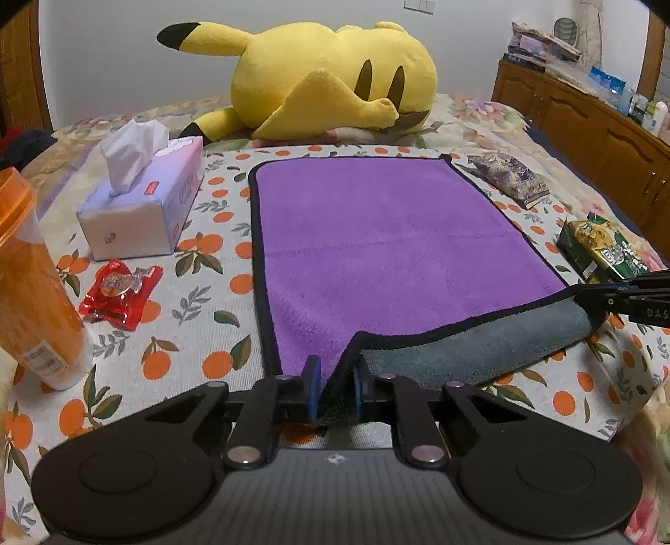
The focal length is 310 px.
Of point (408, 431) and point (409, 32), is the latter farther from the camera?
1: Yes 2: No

1

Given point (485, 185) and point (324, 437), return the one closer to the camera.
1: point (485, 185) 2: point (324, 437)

2

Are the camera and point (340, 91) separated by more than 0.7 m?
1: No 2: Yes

1

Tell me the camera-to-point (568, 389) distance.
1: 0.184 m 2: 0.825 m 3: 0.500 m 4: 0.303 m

1

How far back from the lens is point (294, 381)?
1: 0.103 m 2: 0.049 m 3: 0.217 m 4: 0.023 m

1

